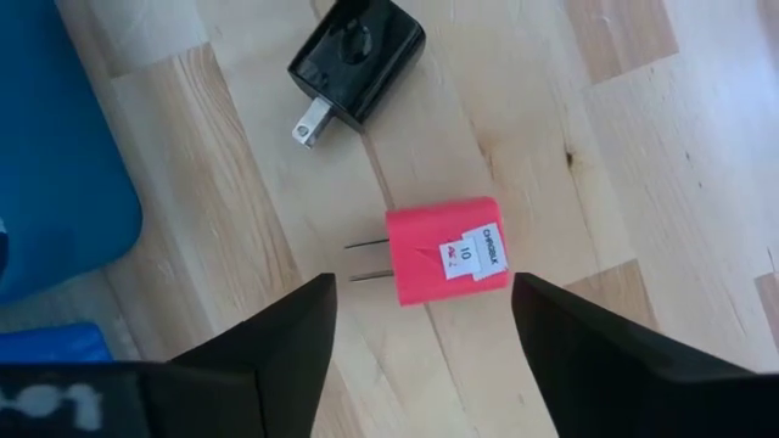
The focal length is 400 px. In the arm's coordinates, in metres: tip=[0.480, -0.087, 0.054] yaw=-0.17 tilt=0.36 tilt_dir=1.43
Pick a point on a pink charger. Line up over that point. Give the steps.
Pink charger: at (450, 263)
Where the gripper would land: (423, 280)
Offset right in the picture ≈ 0.008 m
Offset up in the picture ≈ 0.005 m
Picture right, in the arm's axes = (cos(yaw), sin(yaw)) = (cos(-0.17), sin(-0.17)) = (0.986, -0.169)
Picture up, in the arm's axes = (-sin(yaw), cos(yaw)) = (0.169, 0.986)
Move = offset right · picture right + offset up · picture up = 0.008 · (0.986, -0.169) + 0.005 · (0.169, 0.986) = (0.009, 0.004) m
Target = tip + move = (0.480, -0.087) + (0.009, 0.004) = (0.489, -0.083) m
Length of the move = √(0.009² + 0.004²) = 0.010 m
Lined up already (within 0.02 m)? 0.010 < 0.02, so yes
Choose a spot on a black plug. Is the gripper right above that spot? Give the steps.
Black plug: at (363, 44)
Where the gripper would land: (423, 280)
Offset right in the picture ≈ -0.020 m
Offset up in the picture ≈ 0.077 m
Picture right, in the arm's axes = (cos(yaw), sin(yaw)) = (cos(-0.17), sin(-0.17)) = (0.986, -0.169)
Picture up, in the arm's axes = (-sin(yaw), cos(yaw)) = (0.169, 0.986)
Move = offset right · picture right + offset up · picture up = -0.020 · (0.986, -0.169) + 0.077 · (0.169, 0.986) = (-0.007, 0.079) m
Target = tip + move = (0.480, -0.087) + (-0.007, 0.079) = (0.473, -0.008) m
Length of the move = √((-0.007)² + 0.079²) = 0.079 m
Lined up (within 0.02 m)? 0.079 ≥ 0.02, so no
